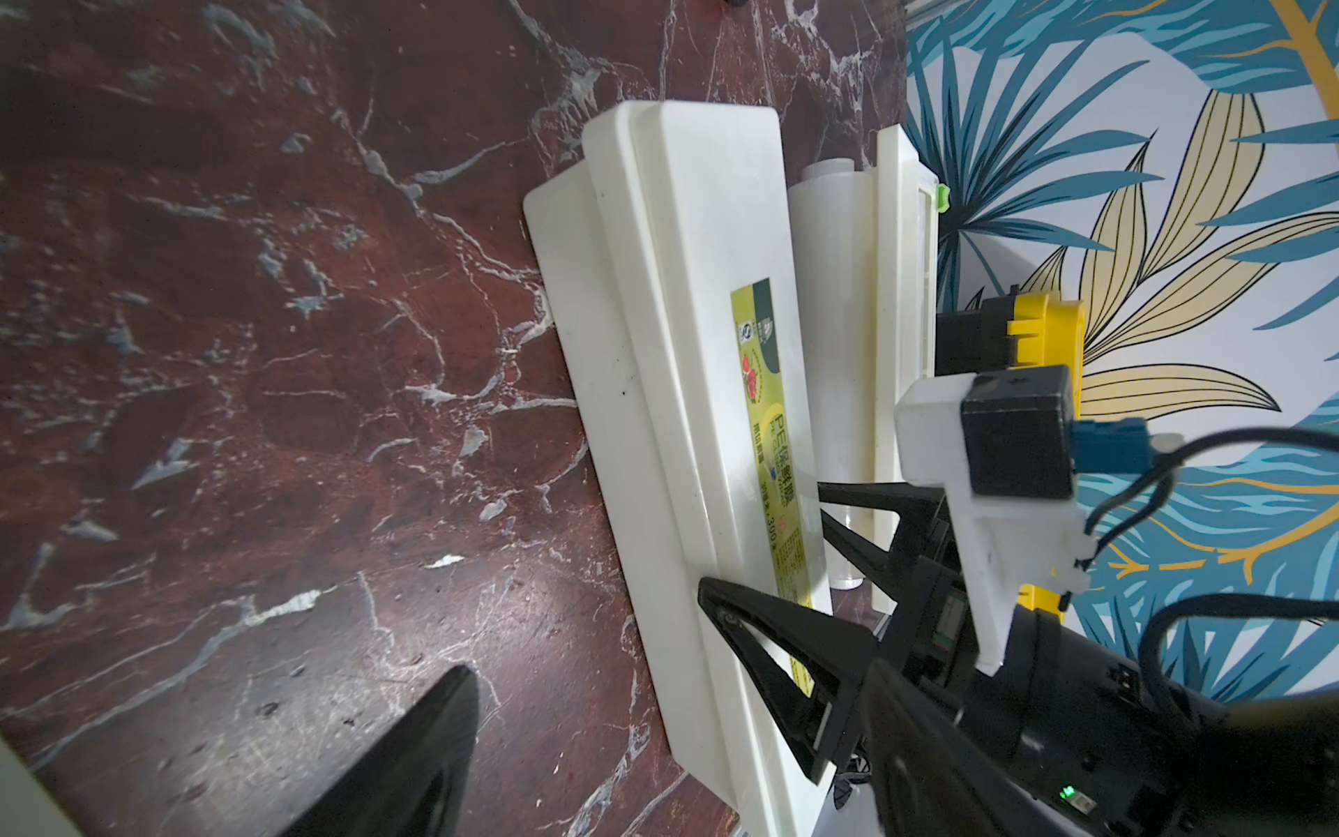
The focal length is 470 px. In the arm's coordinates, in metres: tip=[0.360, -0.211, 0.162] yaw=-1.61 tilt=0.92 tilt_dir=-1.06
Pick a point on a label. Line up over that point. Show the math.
Label: pixel (750, 300)
Going straight down, the gripper lands at: (404, 541)
Error right in the image ≈ 0.105 m
Error up in the image ≈ 0.091 m
Image right, in the arm's axes = (cos(yaw), sin(yaw)) = (cos(-1.61), sin(-1.61)) = (-0.039, -0.999)
Image up, in the arm's axes = (-sin(yaw), cos(yaw)) = (0.999, -0.039)
Move = error right · image right + error up · image up = 0.105 · (-0.039, -0.999) + 0.091 · (0.999, -0.039) = (0.087, -0.108) m
New position = tip + move = (0.360, -0.211) + (0.087, -0.108) = (0.447, -0.319) m
Length of the move = √(0.087² + (-0.108)²) = 0.139 m
Lined up already (within 0.02 m)? 0.139 ≥ 0.02, so no
